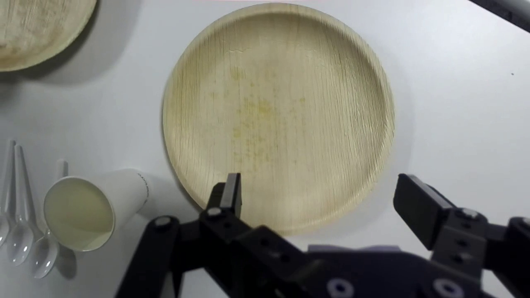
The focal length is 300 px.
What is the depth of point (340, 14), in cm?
31.5
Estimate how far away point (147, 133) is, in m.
0.363
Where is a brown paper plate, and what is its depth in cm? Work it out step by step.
Location: (278, 112)
Edges: (171, 75), (386, 157)
Size in the image = √((386 − 171)² + (157 − 75)²) = 230 px
Actual size ≈ 25.2 cm
Distance from the camera = focal length × actual size ÷ size in the image = 300 × 25.2 ÷ 230 = 32.9 cm
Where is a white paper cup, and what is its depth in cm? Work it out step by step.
Location: (91, 204)
Edges: (94, 176), (103, 244)
Size in the image = √((103 − 94)² + (244 − 176)²) = 69 px
Actual size ≈ 6.8 cm
Distance from the camera = focal length × actual size ÷ size in the image = 300 × 6.8 ÷ 69 = 29.6 cm
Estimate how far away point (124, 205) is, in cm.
31.8
